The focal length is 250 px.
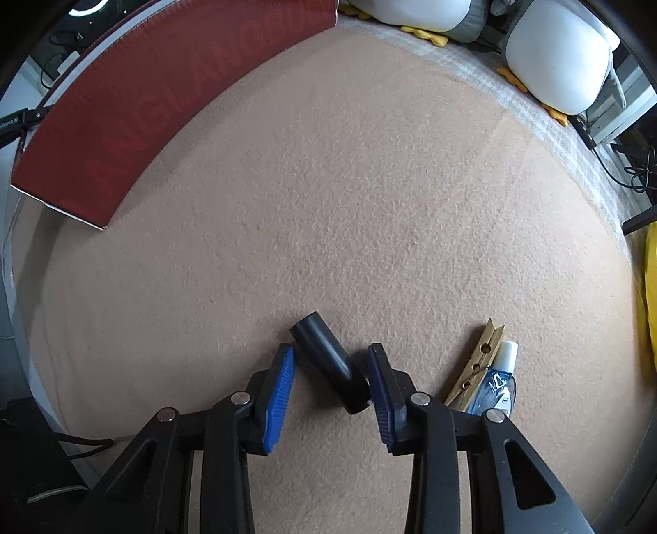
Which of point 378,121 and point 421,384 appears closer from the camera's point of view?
point 421,384

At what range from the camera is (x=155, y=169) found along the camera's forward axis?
0.468ft

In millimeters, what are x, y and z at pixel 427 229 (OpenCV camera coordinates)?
(55, -32, 133)

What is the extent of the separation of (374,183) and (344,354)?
0.095 meters

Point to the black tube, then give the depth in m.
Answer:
(331, 364), 0.113 m

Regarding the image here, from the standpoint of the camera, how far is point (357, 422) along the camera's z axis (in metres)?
0.121

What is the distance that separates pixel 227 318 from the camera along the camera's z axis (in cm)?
12.9

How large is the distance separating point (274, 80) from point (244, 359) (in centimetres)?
20.5

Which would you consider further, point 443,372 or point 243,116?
point 243,116

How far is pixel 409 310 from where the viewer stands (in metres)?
0.127

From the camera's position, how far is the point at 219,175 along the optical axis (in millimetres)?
140

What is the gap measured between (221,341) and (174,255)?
6.1 centimetres

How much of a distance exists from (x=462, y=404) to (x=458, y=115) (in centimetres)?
19.9

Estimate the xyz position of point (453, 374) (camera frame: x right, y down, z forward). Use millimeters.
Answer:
(69, 49, 122)

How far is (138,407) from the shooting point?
122mm

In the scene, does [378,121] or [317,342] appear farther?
[378,121]

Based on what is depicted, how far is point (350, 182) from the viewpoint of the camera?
137 mm

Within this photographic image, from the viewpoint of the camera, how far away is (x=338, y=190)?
137 millimetres
